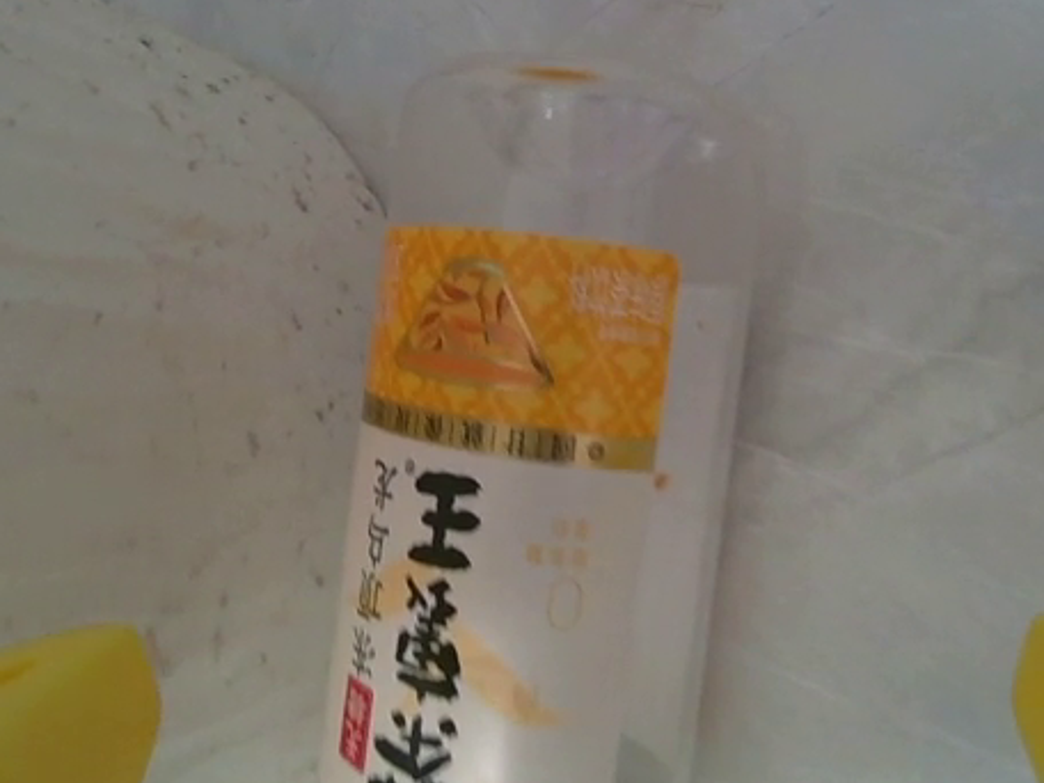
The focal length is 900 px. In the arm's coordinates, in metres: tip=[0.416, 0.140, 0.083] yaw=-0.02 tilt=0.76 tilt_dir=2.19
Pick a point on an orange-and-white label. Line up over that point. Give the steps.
Orange-and-white label: at (520, 532)
Going straight down, the gripper lands at: (777, 576)
Gap right in the image ~ -0.017 m
Gap up in the image ~ 0.012 m
Image right, in the arm's axes = (cos(yaw), sin(yaw)) = (cos(-0.02), sin(-0.02)) = (1.000, -0.020)
Image up, in the arm's axes = (-sin(yaw), cos(yaw)) = (0.020, 1.000)
Move = gap right * image right + gap up * image up = -0.017 * (1.000, -0.020) + 0.012 * (0.020, 1.000) = (-0.017, 0.012) m
New position = tip + move = (0.416, 0.140) + (-0.017, 0.012) = (0.399, 0.152) m
Distance to move = sqrt((-0.017)**2 + 0.012**2) = 0.021 m
Lined up before the move (within 0.02 m)? 0.021 >= 0.02, so no
